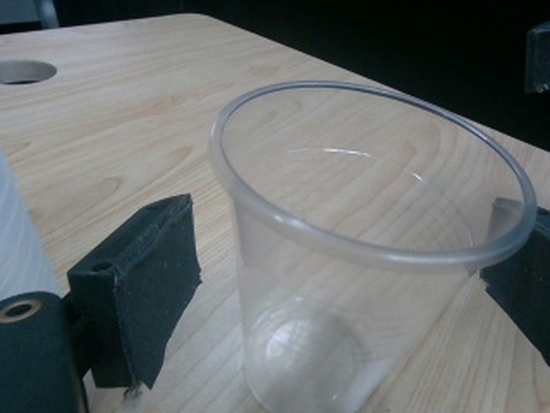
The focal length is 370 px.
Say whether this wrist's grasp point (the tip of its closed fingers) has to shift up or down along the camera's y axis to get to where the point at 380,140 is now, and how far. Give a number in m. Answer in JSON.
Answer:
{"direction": "up", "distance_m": 0.032}

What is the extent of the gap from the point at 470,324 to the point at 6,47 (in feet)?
1.341

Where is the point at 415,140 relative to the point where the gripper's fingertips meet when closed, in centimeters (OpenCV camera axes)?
(3.0, -3.1, 1.6)

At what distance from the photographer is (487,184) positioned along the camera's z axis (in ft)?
0.269

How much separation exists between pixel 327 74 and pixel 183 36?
16.5 centimetres

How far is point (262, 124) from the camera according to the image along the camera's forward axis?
95 mm

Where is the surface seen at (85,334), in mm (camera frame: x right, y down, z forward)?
(-33, 22, 67)

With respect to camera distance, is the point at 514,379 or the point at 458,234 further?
the point at 514,379

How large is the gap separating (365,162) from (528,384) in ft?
0.360

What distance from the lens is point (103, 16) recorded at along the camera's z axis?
2.029 meters

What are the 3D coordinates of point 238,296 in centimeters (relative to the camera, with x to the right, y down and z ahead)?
(-1.5, 3.8, 16.1)

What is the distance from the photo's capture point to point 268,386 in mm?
115

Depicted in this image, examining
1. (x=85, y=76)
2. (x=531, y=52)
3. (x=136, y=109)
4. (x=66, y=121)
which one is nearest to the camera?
(x=531, y=52)

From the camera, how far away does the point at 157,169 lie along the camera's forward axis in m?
0.225

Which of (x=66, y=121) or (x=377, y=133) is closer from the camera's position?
(x=377, y=133)

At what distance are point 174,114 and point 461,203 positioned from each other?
0.768 ft

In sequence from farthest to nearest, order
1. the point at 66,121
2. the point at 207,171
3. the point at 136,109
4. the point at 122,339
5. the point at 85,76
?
the point at 85,76 → the point at 136,109 → the point at 66,121 → the point at 207,171 → the point at 122,339

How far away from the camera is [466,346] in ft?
0.493

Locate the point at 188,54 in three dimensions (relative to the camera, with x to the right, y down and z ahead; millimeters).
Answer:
(-85, -151, 377)

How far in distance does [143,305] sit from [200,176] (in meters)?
0.155

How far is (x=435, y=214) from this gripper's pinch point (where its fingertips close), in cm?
3.5

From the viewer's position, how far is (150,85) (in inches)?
12.31

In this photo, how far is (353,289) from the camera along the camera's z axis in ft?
0.200

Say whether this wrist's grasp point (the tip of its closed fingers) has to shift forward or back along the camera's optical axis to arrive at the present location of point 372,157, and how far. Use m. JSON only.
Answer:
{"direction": "forward", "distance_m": 0.028}

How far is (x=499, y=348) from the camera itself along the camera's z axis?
0.151 meters

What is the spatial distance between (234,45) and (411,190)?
33.9 centimetres
